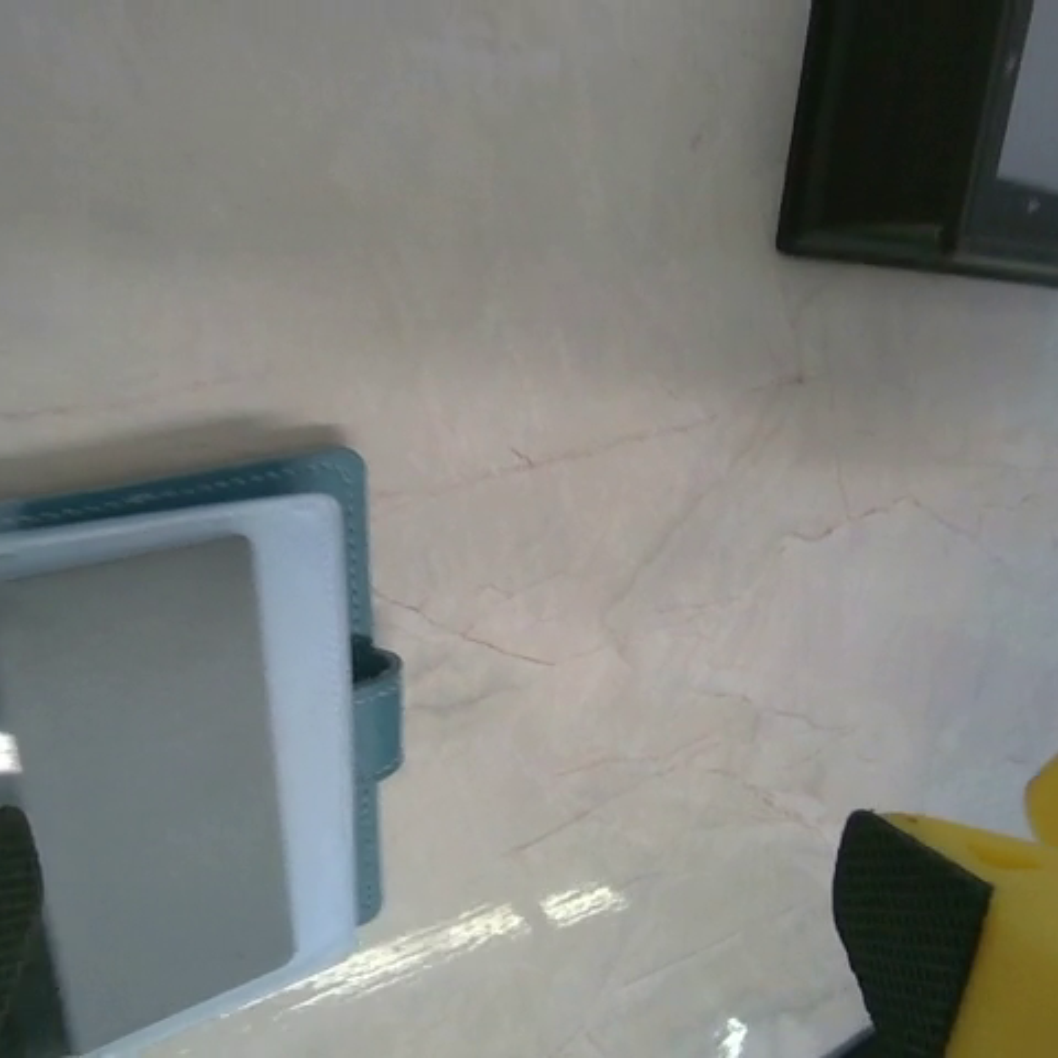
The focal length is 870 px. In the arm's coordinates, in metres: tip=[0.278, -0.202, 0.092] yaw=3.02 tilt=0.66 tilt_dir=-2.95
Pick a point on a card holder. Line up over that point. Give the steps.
Card holder: at (314, 662)
Where the gripper would land: (205, 667)
Error right in the picture ≈ 0.017 m
Error up in the picture ≈ -0.003 m
Picture right, in the arm's axes = (cos(yaw), sin(yaw)) = (cos(3.02), sin(3.02)) = (-0.993, 0.121)
Picture up, in the arm's axes = (-sin(yaw), cos(yaw)) = (-0.121, -0.993)
Move = error right * picture right + error up * picture up = 0.017 * (-0.993, 0.121) + (-0.003) * (-0.121, -0.993) = (-0.017, 0.005) m
Goal = tip + move = (0.278, -0.202) + (-0.017, 0.005) = (0.261, -0.197) m
Length of the move = sqrt((-0.017)^2 + 0.005^2) = 0.018 m
Already lined up (within 0.02 m)? 0.018 < 0.02, so yes
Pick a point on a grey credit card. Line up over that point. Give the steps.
Grey credit card: at (133, 772)
Where the gripper would land: (205, 667)
Error right in the picture ≈ -0.013 m
Error up in the picture ≈ -0.016 m
Picture right, in the arm's axes = (cos(yaw), sin(yaw)) = (cos(3.02), sin(3.02)) = (-0.993, 0.121)
Picture up, in the arm's axes = (-sin(yaw), cos(yaw)) = (-0.121, -0.993)
Move = error right * picture right + error up * picture up = -0.013 * (-0.993, 0.121) + (-0.016) * (-0.121, -0.993) = (0.015, 0.014) m
Goal = tip + move = (0.278, -0.202) + (0.015, 0.014) = (0.293, -0.188) m
Length of the move = sqrt(0.015^2 + 0.014^2) = 0.021 m
Already lined up (within 0.02 m)? 0.021 >= 0.02, so no
